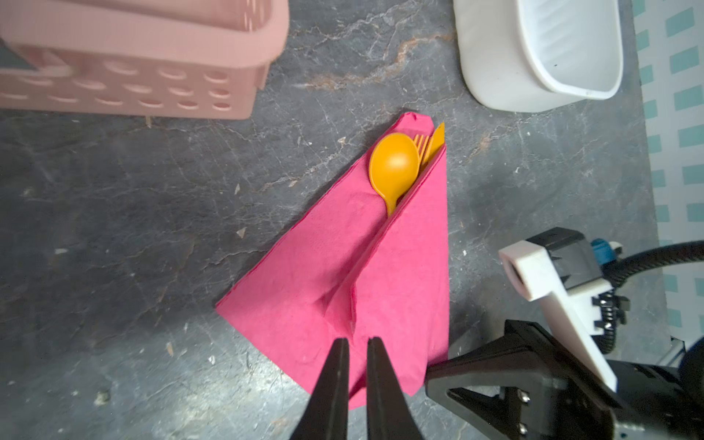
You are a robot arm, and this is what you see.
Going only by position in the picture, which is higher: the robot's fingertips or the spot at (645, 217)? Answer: the spot at (645, 217)
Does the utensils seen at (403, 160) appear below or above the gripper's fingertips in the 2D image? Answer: above
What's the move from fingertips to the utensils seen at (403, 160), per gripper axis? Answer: right by 0.037 m, up by 0.039 m and forward by 0.114 m
